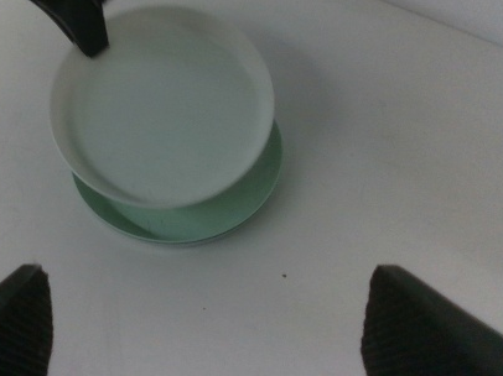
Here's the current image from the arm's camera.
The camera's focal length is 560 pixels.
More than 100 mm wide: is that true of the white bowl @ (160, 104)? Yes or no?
Yes.

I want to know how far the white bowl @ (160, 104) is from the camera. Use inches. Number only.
19.1

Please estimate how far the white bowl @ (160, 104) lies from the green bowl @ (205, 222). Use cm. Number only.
10.8

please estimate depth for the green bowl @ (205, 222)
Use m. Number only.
0.464

